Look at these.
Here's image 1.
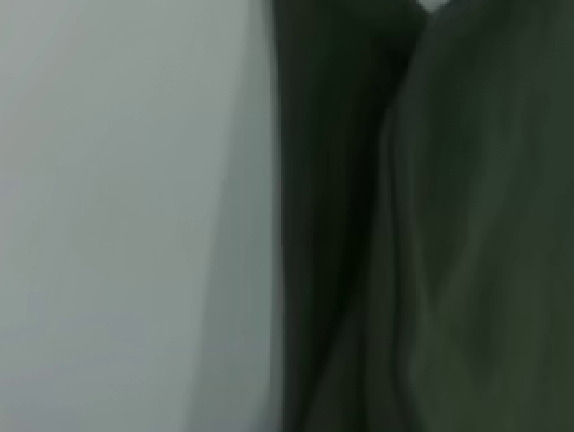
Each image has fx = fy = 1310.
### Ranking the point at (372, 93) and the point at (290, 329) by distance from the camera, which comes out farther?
The point at (372, 93) lies farther out.

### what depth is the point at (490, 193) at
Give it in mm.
It's 268 millimeters away.

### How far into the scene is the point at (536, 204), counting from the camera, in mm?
Its depth is about 288 millimeters.

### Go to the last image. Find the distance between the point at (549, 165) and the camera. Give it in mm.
I'd estimate 293 millimeters.

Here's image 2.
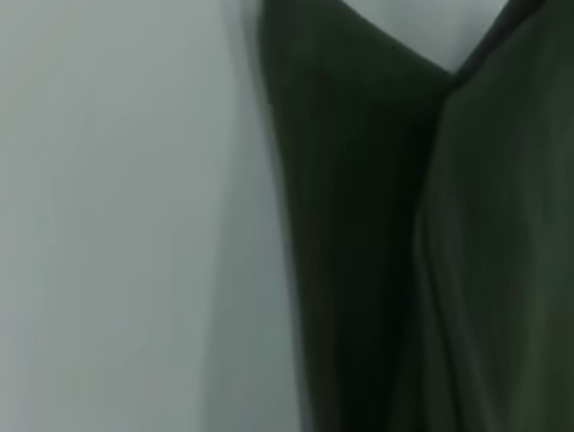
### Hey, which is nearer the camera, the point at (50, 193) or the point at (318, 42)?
The point at (50, 193), by the look of it.

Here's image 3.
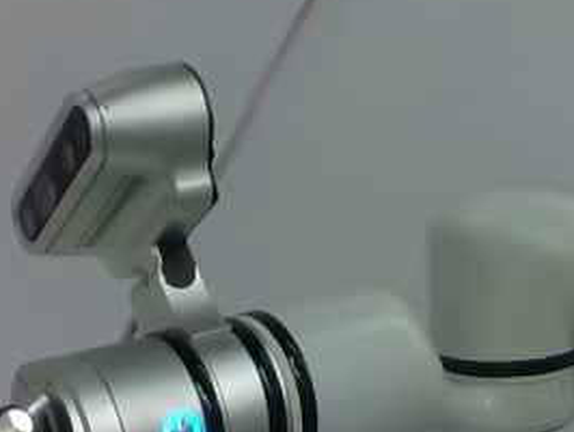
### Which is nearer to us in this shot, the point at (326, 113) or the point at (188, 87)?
Closer: the point at (188, 87)

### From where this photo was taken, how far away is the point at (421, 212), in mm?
Estimated at 826 millimeters.

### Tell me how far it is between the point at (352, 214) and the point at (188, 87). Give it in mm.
Somewhere around 373 millimeters.

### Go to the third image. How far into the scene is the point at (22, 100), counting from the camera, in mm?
876 millimeters from the camera.

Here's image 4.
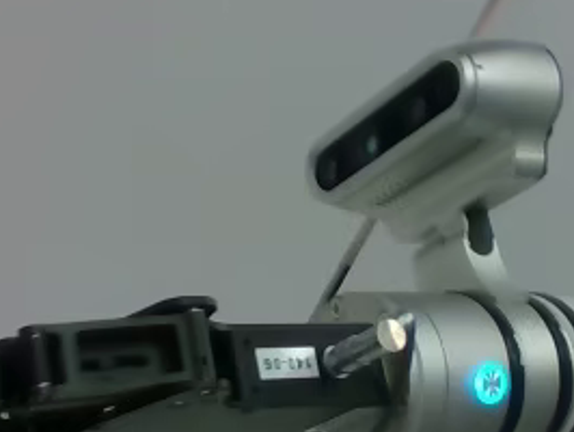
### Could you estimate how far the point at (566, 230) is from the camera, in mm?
Looks like 827 millimeters.

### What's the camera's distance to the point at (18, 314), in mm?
It's roughly 916 millimeters from the lens.

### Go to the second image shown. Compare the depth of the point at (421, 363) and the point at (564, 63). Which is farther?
That's the point at (564, 63).

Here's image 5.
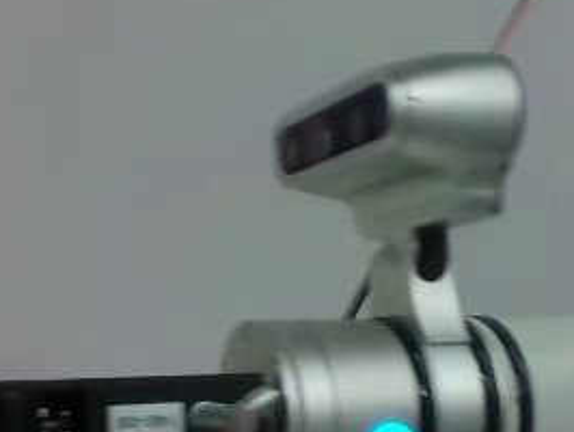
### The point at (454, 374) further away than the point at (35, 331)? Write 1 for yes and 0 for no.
0

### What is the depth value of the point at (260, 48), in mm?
It's roughly 907 millimeters from the lens.

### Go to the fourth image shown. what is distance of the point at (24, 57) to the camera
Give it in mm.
Looks like 942 millimeters.

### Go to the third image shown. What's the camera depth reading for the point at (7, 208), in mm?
That's 866 millimeters.

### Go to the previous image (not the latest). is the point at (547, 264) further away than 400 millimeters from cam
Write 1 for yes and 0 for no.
1

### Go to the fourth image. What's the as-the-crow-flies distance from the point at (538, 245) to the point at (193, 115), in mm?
~249 millimeters

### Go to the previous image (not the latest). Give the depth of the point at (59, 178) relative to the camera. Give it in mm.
That's 922 millimeters.

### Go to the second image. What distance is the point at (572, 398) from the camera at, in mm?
249 millimeters.

